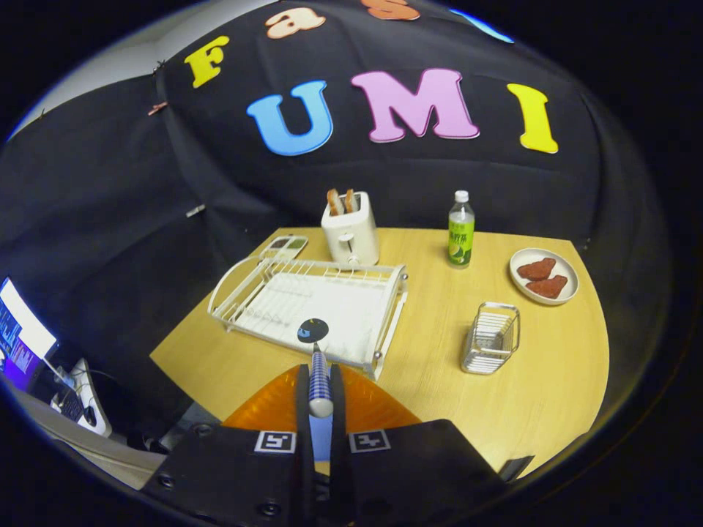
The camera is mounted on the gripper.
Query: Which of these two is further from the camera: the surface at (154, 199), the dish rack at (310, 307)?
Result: the surface at (154, 199)
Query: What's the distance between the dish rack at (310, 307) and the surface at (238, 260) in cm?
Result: 75.3cm
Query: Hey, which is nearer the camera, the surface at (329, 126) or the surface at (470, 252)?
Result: the surface at (470, 252)
